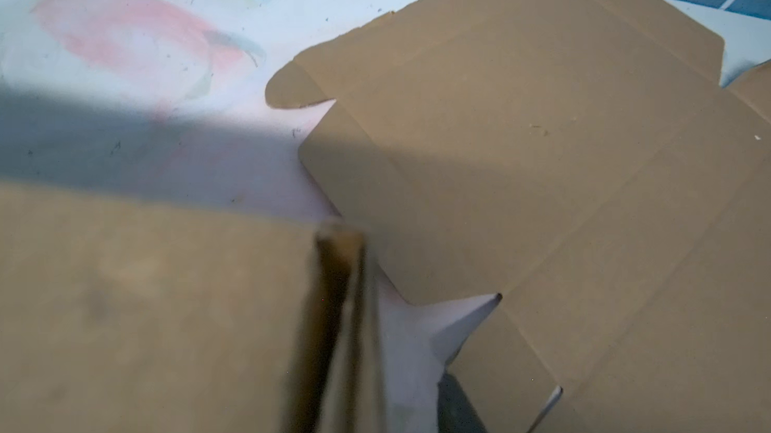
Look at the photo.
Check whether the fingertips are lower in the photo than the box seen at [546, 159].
Yes.

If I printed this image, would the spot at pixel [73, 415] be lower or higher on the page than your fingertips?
In the image, the spot at pixel [73, 415] appears lower than the fingertips.

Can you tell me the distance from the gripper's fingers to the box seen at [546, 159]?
Something like 19.8 cm.

